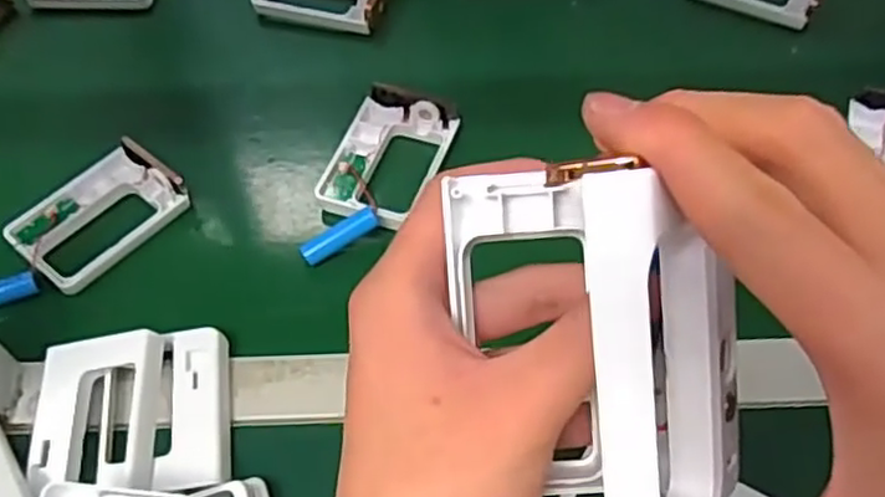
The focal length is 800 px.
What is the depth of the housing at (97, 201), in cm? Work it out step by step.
Edges: (31, 268), (167, 165)
Real size ≈ 10.6 cm
Size in the image = √((167 − 31)² + (268 − 165)²) = 171 px
Depth = focal length × real size ÷ size in the image = 800 × 10.6 ÷ 171 = 49.6 cm
